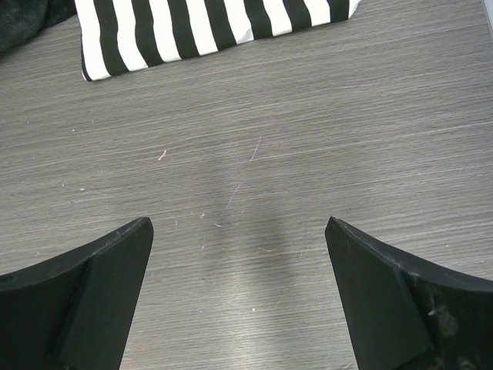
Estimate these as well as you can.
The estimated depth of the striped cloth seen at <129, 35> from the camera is 30.2 centimeters.
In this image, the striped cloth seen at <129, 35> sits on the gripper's left.
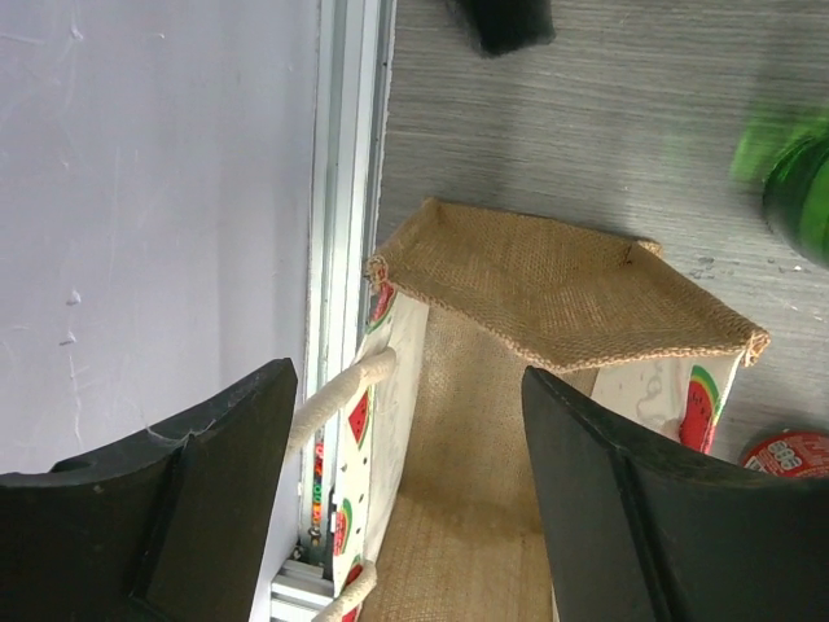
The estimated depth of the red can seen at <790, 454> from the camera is 29.8 centimeters.
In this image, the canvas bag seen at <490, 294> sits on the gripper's right.
